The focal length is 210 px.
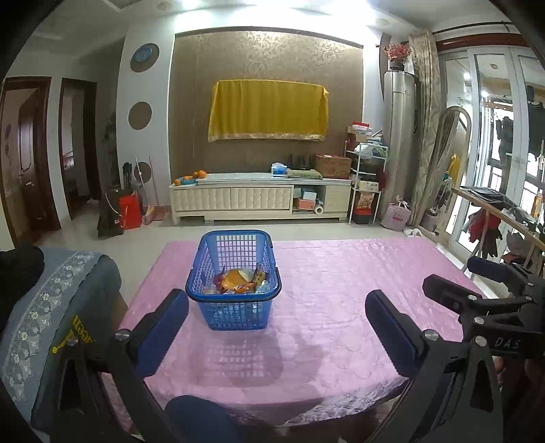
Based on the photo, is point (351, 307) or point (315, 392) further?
point (351, 307)

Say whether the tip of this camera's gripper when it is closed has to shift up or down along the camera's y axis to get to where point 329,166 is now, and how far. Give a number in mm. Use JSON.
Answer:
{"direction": "up", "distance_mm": 605}

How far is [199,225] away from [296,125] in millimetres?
1269

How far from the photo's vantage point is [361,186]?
174.8 cm

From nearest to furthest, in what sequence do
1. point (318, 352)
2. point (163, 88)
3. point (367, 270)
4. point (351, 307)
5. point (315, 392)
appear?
1. point (315, 392)
2. point (318, 352)
3. point (351, 307)
4. point (367, 270)
5. point (163, 88)

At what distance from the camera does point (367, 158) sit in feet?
5.549

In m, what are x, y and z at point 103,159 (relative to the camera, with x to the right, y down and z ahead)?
(-2.274, -0.931, 1.941)

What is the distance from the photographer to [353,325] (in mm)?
417

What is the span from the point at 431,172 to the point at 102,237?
3.334m

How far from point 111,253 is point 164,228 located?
54.9cm

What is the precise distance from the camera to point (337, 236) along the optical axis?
1.699m

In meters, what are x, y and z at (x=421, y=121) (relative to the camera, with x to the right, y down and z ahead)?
(1.489, -1.112, 1.539)

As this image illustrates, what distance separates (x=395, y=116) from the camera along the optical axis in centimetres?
156.1

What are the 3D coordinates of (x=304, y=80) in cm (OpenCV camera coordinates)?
(26.8, -140.1, 159.4)

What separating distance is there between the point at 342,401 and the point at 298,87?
2089 mm

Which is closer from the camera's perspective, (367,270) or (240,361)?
(240,361)

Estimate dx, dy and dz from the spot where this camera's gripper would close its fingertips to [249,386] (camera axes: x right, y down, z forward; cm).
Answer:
(-4.7, 24.4, 16.1)

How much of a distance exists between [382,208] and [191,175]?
6.217 ft

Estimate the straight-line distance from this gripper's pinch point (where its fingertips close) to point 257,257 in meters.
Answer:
0.444

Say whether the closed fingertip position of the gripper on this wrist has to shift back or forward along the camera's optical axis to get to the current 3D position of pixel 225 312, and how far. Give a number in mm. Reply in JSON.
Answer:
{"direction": "forward", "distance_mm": 234}

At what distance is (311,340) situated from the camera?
392 mm

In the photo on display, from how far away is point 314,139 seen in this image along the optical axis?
181.8 centimetres

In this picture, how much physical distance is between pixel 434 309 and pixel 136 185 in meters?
2.271

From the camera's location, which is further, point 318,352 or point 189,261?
point 189,261

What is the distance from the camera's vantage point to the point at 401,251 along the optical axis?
0.716m

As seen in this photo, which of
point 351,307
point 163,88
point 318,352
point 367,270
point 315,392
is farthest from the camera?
point 163,88

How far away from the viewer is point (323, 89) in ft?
5.287
